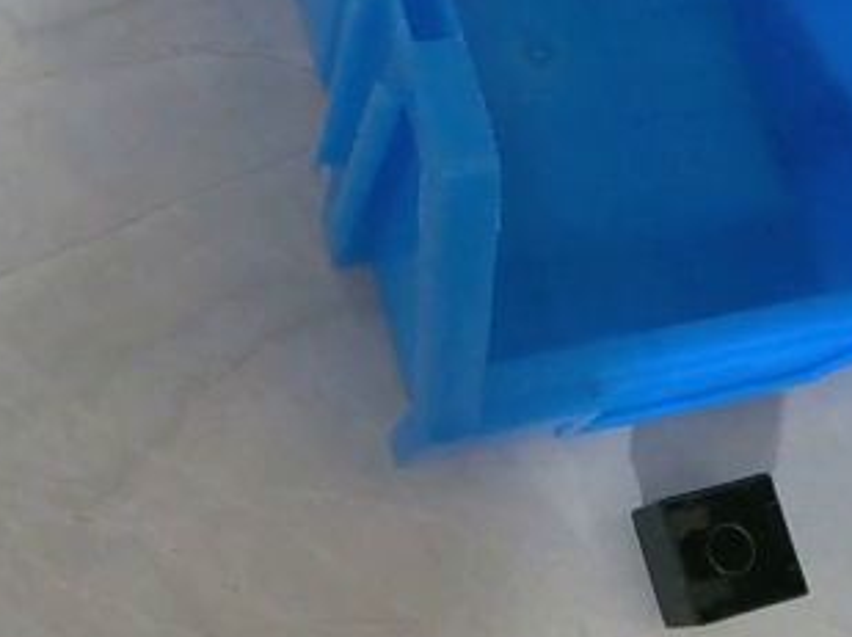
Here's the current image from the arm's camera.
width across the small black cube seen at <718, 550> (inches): 1.4
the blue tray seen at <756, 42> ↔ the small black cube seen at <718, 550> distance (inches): 6.0
